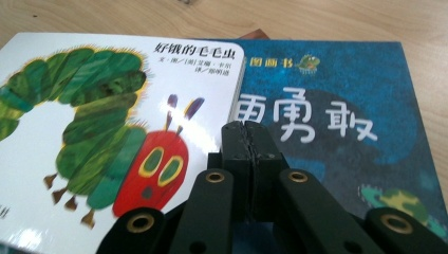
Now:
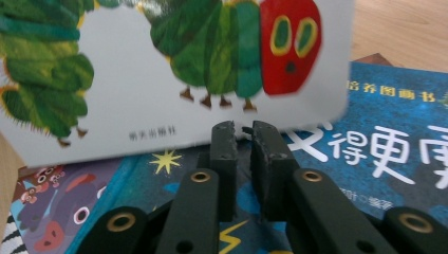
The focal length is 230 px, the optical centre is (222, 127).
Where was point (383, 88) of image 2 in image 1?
[252, 59]
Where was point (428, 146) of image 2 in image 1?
[280, 106]
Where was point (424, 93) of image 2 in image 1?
[285, 60]
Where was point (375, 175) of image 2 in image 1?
hidden
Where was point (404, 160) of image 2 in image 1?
[259, 121]
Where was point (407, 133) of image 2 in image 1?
[265, 97]
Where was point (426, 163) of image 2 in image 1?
[276, 121]
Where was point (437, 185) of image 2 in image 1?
[281, 138]
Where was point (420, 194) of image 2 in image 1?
hidden
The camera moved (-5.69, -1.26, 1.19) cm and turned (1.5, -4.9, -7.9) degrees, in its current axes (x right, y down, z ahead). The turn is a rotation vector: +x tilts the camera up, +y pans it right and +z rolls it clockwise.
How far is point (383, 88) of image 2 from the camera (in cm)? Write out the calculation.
Match in image 1: (252, 59)
Lens distortion: small
Without the rotation = (252, 59) rotated by (-1.5, 4.9, 7.9) degrees = (281, 71)
Shift in x = 281 - 383 = -102 px
Pixels from centre = 281 - 222 = 59 px
Depth = (focal length * move right - pixels from centre * move ahead) / shift = (230 * (-5.69) - 59 * 1.19) / (-102) = (-1308.7 - 70.21) / (-102) = -1378.91 / (-102) = 13.5 cm
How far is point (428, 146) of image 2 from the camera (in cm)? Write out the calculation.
Match in image 1: (280, 106)
Lens distortion: small
Without the rotation = (280, 106) rotated by (-1.5, 4.9, 7.9) degrees = (303, 121)
Shift in x = 303 - 428 = -125 px
Pixels from centre = 303 - 222 = 81 px
Depth = (focal length * move right - pixels from centre * move ahead) / shift = (230 * (-5.69) - 81 * 1.19) / (-125) = (-1308.7 - 96.39) / (-125) = -1405.09 / (-125) = 11.2 cm
